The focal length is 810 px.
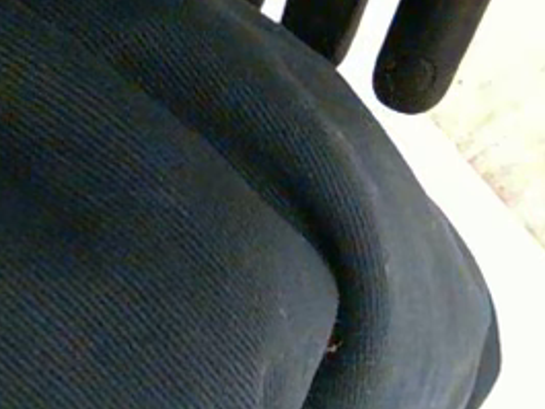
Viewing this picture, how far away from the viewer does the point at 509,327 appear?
1.319ft

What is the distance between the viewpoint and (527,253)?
576 millimetres

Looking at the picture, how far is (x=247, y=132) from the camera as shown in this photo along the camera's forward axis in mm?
92

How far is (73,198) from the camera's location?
8.2cm

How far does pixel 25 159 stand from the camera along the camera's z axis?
8.2 centimetres

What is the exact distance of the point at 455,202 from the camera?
52.7 cm

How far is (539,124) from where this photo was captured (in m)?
0.650

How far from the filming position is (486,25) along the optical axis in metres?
0.675

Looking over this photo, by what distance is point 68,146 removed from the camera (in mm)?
83
